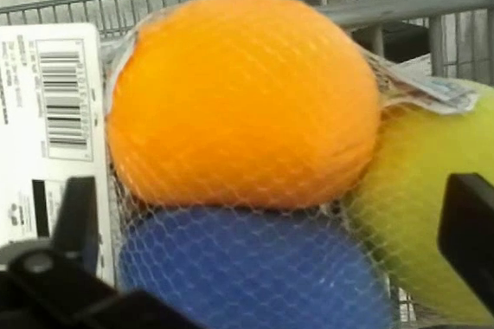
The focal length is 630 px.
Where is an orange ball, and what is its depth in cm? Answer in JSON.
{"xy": [242, 120], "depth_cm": 16.5}
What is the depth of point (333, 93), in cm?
16.5
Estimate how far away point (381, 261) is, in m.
0.184
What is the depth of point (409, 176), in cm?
17.3
